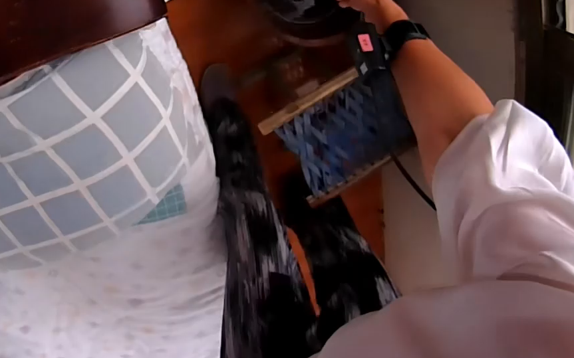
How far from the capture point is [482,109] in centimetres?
33.8

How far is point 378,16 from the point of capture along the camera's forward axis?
17.95 inches

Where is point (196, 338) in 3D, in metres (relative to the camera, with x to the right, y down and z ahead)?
(-0.204, 0.392, 0.927)

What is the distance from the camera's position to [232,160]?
2.743 ft

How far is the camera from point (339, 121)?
826 mm

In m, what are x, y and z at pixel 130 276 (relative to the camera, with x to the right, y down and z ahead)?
(-0.299, 0.199, 0.750)

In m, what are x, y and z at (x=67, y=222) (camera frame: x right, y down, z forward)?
(-0.311, 0.070, 0.528)

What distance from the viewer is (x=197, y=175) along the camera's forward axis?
0.727 m

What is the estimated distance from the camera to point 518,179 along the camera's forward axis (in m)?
0.260

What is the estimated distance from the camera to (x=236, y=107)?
100.2cm

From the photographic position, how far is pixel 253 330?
21.41 inches

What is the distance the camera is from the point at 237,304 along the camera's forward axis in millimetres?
571
